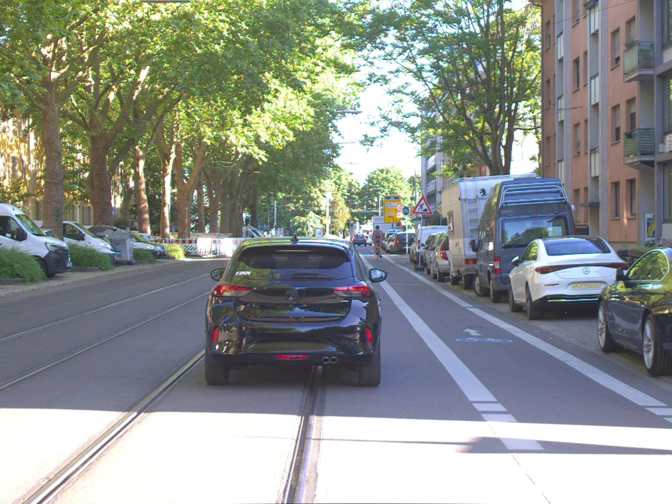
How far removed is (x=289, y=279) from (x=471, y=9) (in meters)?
53.3

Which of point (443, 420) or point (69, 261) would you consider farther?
point (69, 261)

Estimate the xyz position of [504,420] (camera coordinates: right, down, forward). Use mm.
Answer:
(1362, 1359, 11660)

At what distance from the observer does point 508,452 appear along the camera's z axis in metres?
10.0

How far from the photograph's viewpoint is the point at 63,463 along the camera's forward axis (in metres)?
9.47

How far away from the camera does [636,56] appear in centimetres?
5323

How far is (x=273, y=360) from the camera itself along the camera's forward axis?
42.5 ft

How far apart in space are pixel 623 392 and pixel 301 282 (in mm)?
3378

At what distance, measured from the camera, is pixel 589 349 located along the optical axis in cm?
1899

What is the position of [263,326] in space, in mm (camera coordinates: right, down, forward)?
(-659, 670, 13022)

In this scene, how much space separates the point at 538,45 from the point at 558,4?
10.9ft

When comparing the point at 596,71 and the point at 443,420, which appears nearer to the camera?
the point at 443,420

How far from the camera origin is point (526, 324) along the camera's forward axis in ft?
79.1

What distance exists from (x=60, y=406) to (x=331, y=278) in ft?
8.76

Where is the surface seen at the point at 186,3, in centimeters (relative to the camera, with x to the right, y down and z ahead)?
(-542, -894, 5210)

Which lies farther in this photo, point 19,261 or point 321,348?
point 19,261

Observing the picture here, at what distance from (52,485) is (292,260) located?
4972 millimetres

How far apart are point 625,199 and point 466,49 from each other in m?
14.1

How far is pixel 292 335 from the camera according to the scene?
42.2 feet

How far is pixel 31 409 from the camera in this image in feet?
39.8

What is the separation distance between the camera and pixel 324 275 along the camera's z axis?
1317cm

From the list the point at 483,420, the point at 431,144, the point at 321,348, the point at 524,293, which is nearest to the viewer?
the point at 483,420

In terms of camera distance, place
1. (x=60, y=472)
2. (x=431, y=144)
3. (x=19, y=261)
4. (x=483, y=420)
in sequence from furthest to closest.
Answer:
(x=431, y=144) > (x=19, y=261) > (x=483, y=420) > (x=60, y=472)
